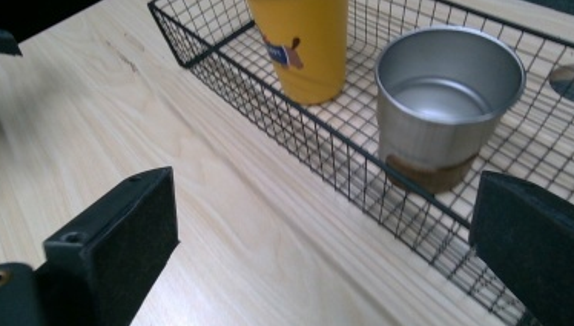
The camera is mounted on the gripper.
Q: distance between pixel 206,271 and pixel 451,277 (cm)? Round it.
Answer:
16 centimeters.
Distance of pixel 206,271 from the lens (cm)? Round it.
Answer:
23 centimeters.
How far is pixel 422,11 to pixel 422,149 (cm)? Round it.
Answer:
23 centimeters.
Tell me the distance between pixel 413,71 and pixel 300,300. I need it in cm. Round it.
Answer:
17 centimeters.
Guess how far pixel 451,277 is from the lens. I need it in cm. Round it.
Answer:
20 centimeters.
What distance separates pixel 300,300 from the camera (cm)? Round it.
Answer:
21 centimeters.
